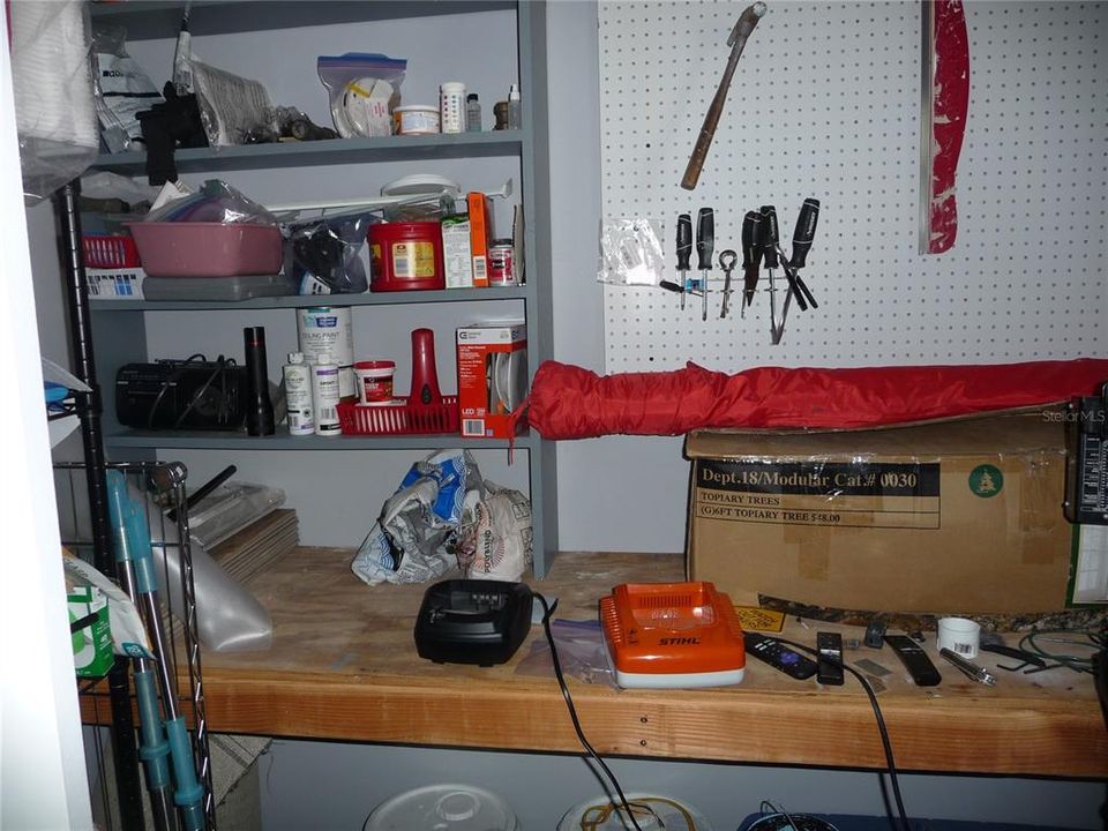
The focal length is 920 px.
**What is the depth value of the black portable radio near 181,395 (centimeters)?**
The camera is 171.0 centimeters from the black portable radio near 181,395.

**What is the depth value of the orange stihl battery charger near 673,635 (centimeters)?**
The camera is 132.2 centimeters from the orange stihl battery charger near 673,635.

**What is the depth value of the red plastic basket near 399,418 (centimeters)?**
The camera is 167.7 centimeters from the red plastic basket near 399,418.

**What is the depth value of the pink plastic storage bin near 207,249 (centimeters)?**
The camera is 158.5 centimeters from the pink plastic storage bin near 207,249.

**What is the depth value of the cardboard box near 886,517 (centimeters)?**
The camera is 140.5 centimeters from the cardboard box near 886,517.

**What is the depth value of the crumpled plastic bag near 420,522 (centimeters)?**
The camera is 167.8 centimeters from the crumpled plastic bag near 420,522.

